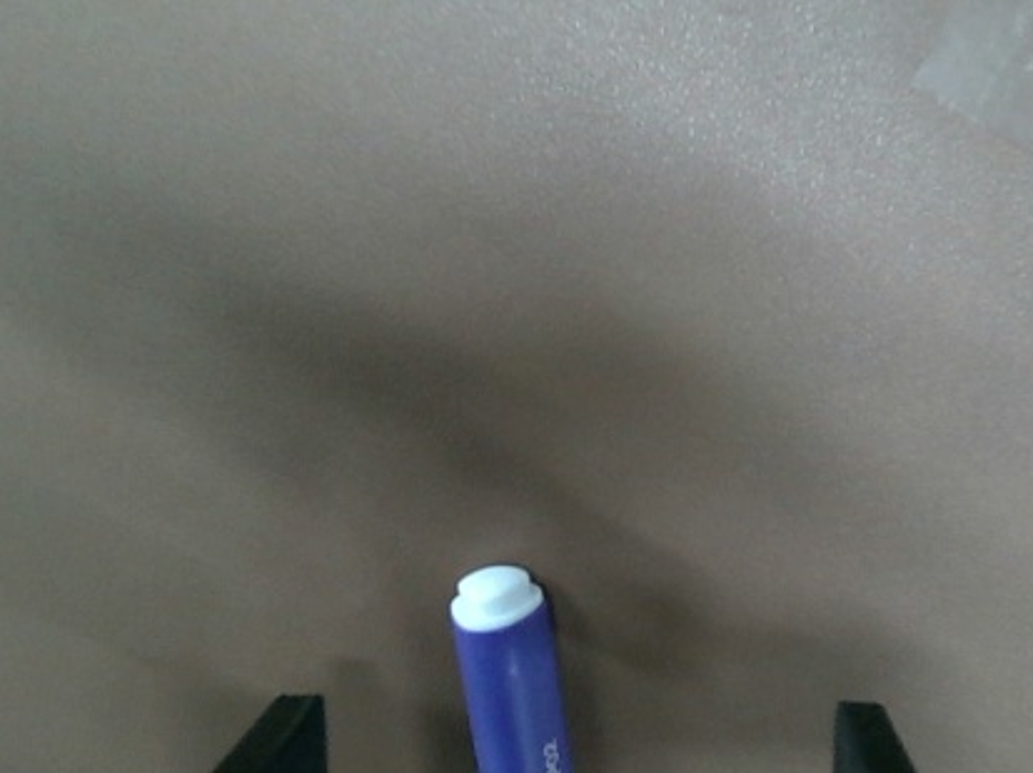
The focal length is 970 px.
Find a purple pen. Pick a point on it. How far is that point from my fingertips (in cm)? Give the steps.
Where the fingertips would meet: at (580, 732), depth ≈ 16.4 cm
Purple pen: at (497, 607), depth ≈ 15.4 cm
Forward = object depth - fingertip depth = 15.4 - 16.4 = -1.0 cm
Right of the fingertips ≈ -1.2 cm
Down from the fingertips ≈ -2.4 cm
Straight-line distance = √(forward² + right² + down²) = √((-1.0)² + (-1.2)² + (-2.4)²) = 2.9 cm
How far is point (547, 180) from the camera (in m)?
0.148
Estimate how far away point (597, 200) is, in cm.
14.8
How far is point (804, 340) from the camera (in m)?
0.153
